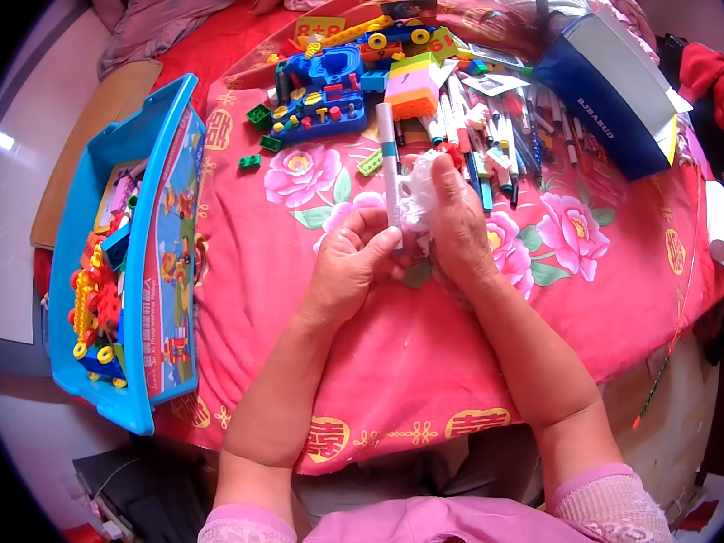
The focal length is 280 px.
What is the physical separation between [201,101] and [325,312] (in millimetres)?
507

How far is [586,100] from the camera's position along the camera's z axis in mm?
261

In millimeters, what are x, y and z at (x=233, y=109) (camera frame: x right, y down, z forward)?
(-211, -250, 350)

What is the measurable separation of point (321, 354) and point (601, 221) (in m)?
0.385

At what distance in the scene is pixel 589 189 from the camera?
0.275 meters

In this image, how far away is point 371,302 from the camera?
0.288 m

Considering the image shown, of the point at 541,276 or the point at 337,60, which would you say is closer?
the point at 541,276

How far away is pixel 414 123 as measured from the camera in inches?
13.03

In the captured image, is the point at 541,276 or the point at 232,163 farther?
the point at 232,163

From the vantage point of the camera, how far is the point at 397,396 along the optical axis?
26.1 centimetres

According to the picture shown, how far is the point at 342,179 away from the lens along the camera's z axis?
1.037 feet

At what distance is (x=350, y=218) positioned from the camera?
25.7 centimetres

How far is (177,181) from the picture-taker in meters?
0.274

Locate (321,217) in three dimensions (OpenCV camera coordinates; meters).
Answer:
(-0.046, -0.060, 0.309)

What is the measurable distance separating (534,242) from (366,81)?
293mm

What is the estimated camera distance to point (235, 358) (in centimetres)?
29.5

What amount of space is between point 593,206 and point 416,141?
261mm

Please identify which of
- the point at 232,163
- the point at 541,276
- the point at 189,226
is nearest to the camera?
the point at 541,276

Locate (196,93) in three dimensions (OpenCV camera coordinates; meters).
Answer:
(-0.362, -0.365, 0.416)

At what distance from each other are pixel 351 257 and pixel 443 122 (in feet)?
0.717

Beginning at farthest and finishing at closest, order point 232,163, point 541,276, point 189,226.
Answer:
point 232,163, point 189,226, point 541,276

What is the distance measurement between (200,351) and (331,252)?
0.231 meters
